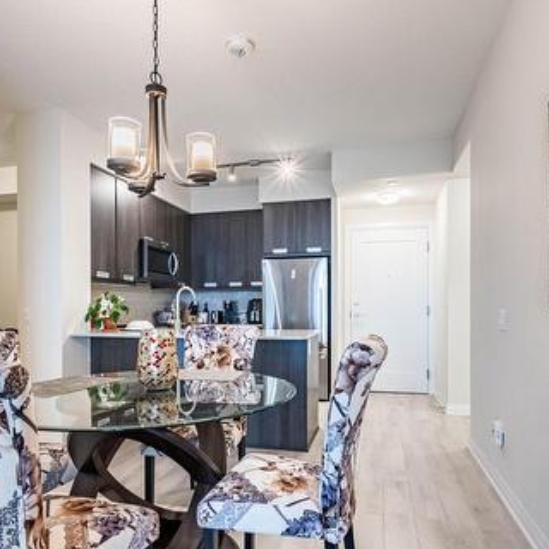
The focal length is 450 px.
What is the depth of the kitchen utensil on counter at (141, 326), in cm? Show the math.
Edge pixels: (125, 326), (154, 326)
Real size ≈ 24.9 cm
Size in the image = 154 − 125 = 29 px
Distance = focal length × real size / size in the image = 450 × 24.9 / 29 = 386.4 cm
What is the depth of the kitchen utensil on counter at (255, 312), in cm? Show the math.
Edge pixels: (254, 298), (254, 324)
Real size ≈ 33.5 cm
Size in the image = 324 − 298 = 26 px
Distance = focal length × real size / size in the image = 450 × 33.5 / 26 = 579.8 cm
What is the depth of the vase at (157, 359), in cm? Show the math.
Edge pixels: (157, 328), (157, 390)
Real size ≈ 26.0 cm
Size in the image = 390 − 328 = 62 px
Distance = focal length × real size / size in the image = 450 × 26.0 / 62 = 188.7 cm
